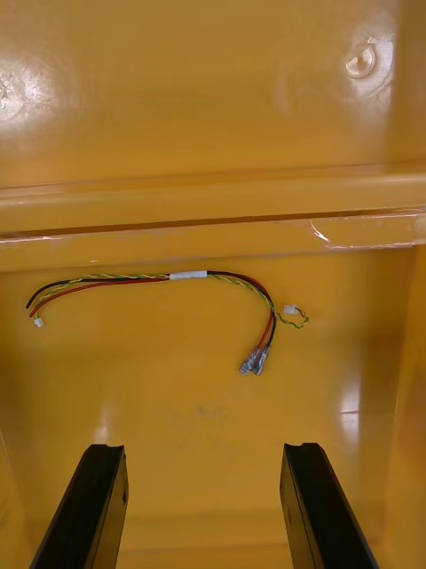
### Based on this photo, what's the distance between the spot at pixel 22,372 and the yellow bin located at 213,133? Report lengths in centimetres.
20.8

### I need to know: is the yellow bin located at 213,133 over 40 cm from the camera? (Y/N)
N

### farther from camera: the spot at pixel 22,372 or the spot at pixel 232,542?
spot at pixel 232,542

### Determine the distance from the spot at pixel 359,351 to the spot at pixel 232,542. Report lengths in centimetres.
20.2

